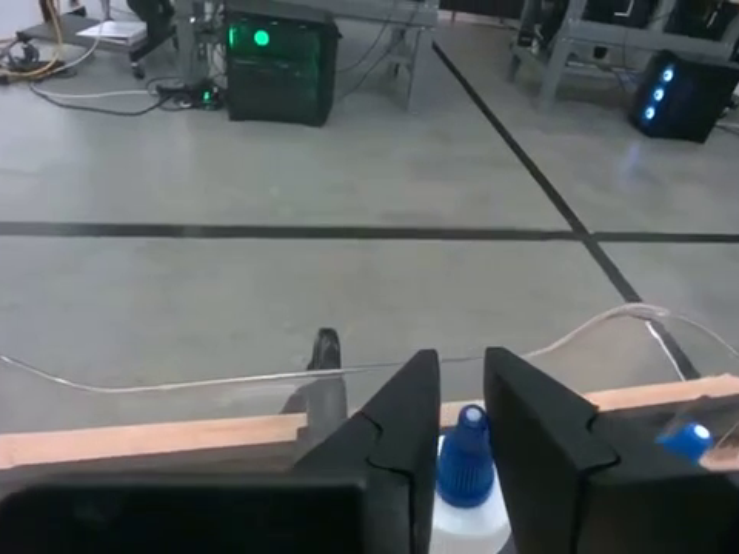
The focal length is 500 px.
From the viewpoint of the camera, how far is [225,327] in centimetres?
150.0

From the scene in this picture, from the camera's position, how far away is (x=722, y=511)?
3.3cm

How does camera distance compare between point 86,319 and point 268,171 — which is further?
point 268,171

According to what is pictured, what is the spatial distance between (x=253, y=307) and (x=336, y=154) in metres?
1.11

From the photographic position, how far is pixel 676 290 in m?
1.86

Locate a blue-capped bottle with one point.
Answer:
(464, 462)

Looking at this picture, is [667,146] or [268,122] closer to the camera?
[268,122]

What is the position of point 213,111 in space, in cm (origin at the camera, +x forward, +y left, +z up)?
(264.1, 79.0, 84.6)

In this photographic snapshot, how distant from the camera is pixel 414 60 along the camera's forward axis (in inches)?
114.11

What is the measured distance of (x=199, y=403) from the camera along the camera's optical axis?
221 millimetres

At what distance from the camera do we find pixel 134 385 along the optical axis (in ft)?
4.34

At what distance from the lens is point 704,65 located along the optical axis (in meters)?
2.84

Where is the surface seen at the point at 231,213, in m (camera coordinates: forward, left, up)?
(1.955, 0.516, 0.242)

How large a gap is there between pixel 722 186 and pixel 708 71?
0.78 m

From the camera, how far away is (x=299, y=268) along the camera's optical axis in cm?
173.7

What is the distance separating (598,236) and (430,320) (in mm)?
1009

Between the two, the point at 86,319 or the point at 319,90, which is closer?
the point at 86,319

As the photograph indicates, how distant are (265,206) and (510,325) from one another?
1.05 metres
